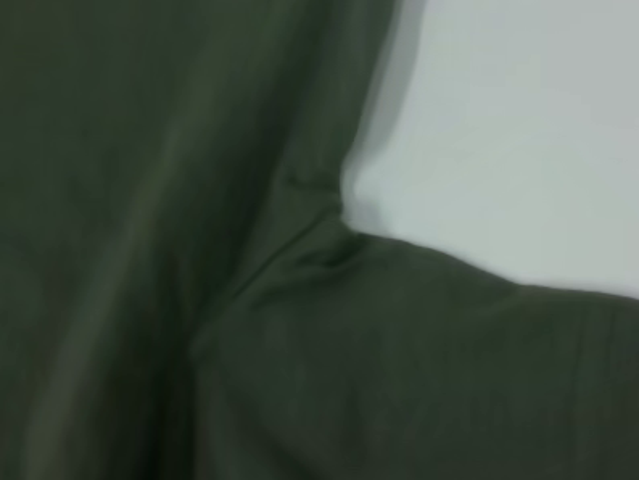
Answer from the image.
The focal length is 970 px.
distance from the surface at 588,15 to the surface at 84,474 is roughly 17.9 cm
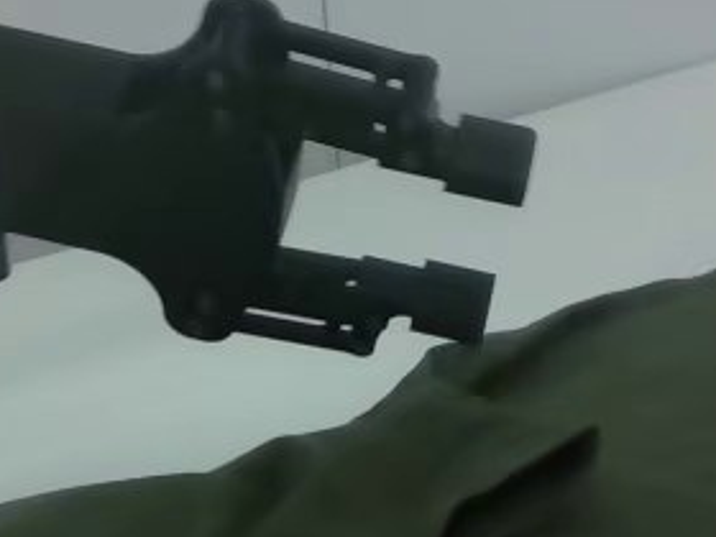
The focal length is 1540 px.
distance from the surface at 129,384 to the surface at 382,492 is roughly 17.6 cm
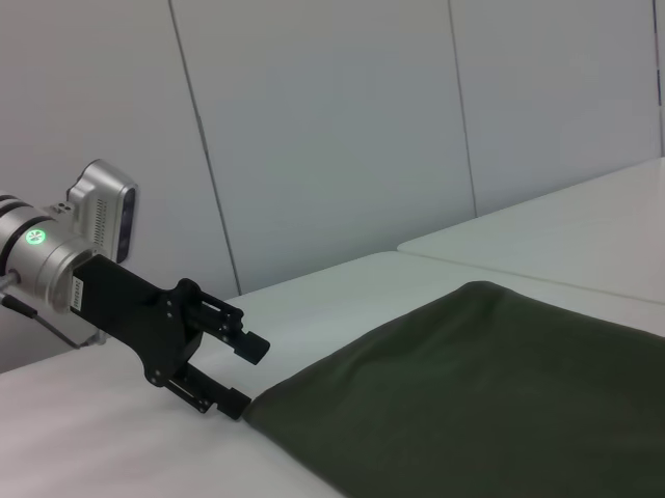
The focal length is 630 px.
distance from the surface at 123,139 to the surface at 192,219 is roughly 12.3 cm
